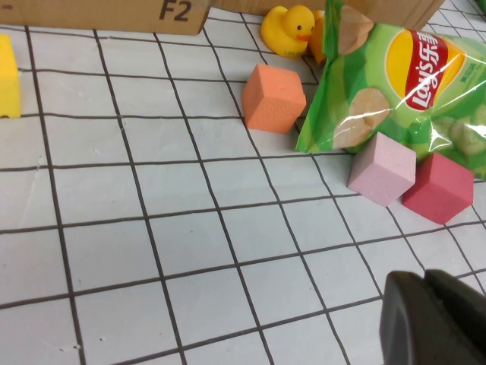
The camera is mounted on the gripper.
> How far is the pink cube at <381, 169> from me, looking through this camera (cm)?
34.5
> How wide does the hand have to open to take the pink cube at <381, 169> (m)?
0.051
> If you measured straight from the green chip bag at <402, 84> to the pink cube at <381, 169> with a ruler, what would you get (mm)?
66
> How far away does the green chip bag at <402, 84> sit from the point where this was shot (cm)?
34.5
